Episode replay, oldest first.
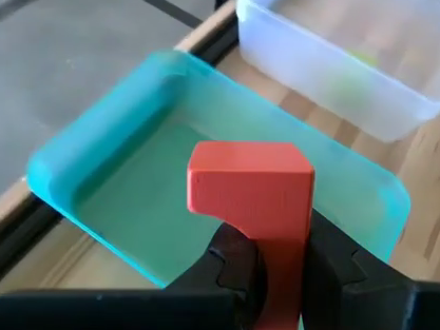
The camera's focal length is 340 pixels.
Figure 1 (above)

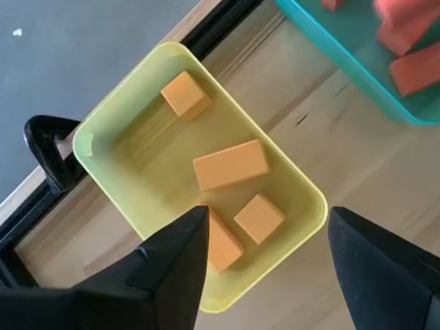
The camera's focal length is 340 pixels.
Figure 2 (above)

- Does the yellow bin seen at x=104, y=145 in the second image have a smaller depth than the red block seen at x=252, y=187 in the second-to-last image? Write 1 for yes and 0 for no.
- 0
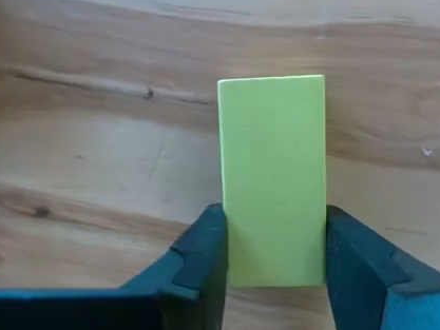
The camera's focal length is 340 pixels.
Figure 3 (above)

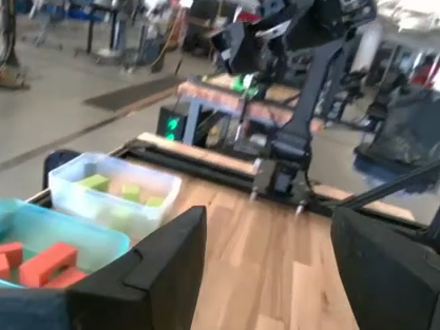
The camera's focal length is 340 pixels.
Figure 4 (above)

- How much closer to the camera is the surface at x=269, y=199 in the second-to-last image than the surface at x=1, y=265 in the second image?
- 10.6 inches
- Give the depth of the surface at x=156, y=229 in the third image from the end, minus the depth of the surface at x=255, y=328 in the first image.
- 8.5 inches
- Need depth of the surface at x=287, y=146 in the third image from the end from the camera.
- 12.1 inches
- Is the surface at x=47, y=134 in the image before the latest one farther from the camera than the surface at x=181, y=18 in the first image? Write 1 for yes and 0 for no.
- 0
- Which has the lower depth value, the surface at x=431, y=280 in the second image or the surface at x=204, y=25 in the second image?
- The surface at x=431, y=280 in the second image
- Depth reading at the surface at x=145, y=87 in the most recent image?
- 203.2 inches
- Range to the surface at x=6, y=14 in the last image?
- 173.6 inches
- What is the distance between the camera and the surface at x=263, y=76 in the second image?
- 12.4 inches
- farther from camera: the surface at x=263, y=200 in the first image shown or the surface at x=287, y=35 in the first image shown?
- The surface at x=287, y=35 in the first image shown
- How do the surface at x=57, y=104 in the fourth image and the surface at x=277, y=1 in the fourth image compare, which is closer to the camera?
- The surface at x=277, y=1 in the fourth image
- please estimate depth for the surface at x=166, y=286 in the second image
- 2.4 inches
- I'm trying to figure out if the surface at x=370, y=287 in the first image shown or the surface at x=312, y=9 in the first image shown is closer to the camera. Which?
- The surface at x=370, y=287 in the first image shown
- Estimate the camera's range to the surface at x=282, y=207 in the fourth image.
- 29.9 inches
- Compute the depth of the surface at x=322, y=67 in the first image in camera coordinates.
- 10.5 inches
